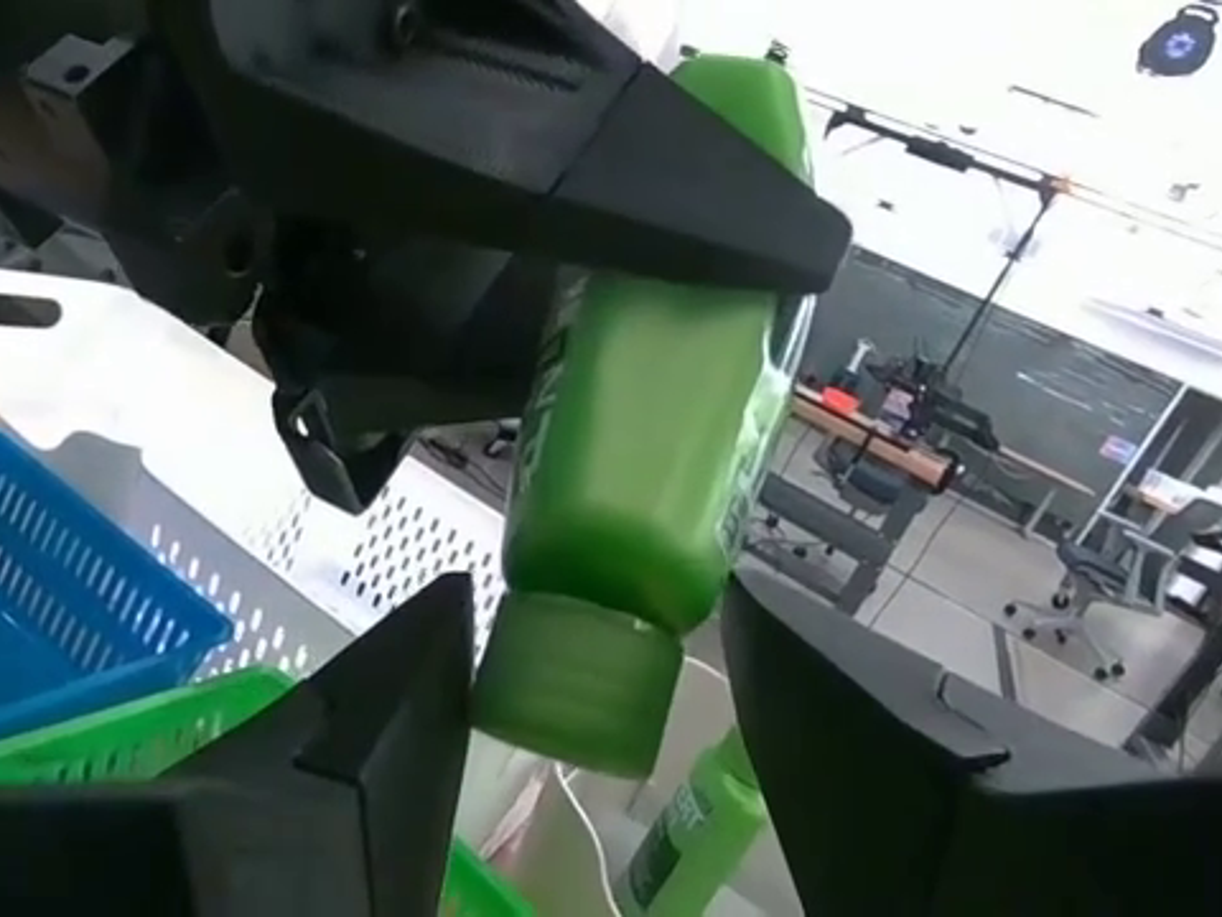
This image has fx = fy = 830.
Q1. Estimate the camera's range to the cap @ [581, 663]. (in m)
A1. 0.094 m

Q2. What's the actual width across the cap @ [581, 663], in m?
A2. 0.022 m

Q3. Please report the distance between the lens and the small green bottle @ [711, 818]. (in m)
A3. 0.282 m

